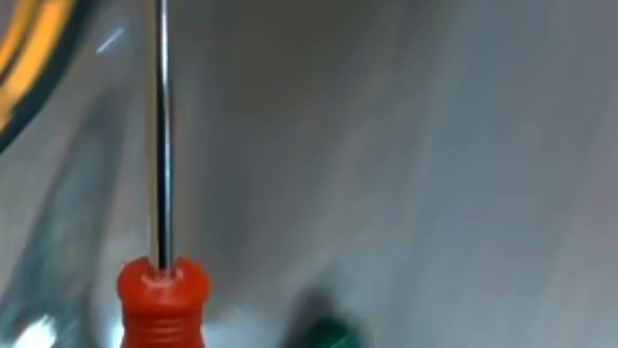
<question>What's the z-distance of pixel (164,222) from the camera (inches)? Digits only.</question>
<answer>7.2</answer>
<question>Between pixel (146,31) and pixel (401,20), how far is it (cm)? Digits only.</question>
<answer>6.4</answer>
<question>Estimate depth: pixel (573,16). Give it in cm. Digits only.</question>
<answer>19.5</answer>
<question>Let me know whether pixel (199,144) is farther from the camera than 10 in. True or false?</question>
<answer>False</answer>
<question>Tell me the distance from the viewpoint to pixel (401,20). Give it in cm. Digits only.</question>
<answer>18.6</answer>
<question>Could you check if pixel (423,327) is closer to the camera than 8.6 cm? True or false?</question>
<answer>False</answer>
